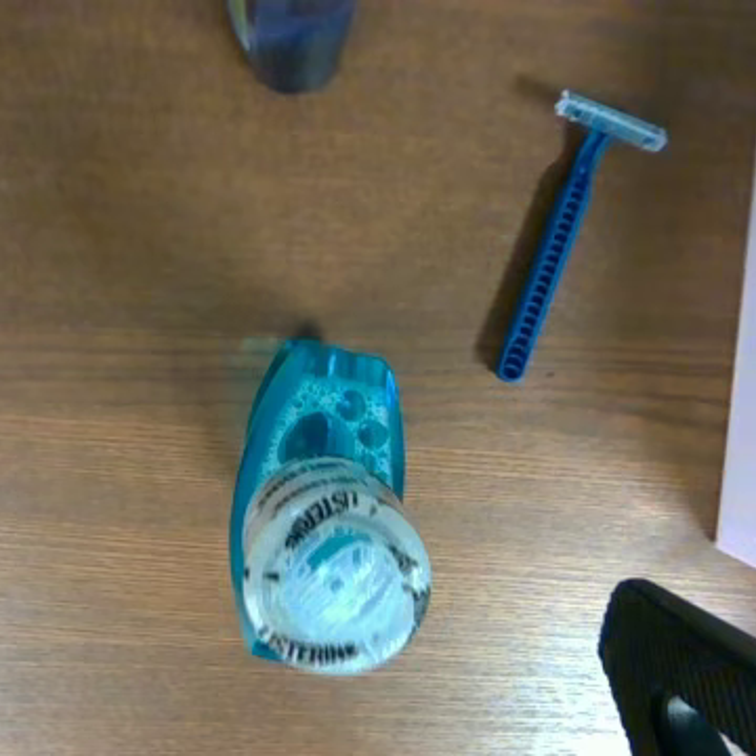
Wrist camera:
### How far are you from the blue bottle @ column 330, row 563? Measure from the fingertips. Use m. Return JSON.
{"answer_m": 0.017}

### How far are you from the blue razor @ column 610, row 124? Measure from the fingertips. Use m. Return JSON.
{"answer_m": 0.248}

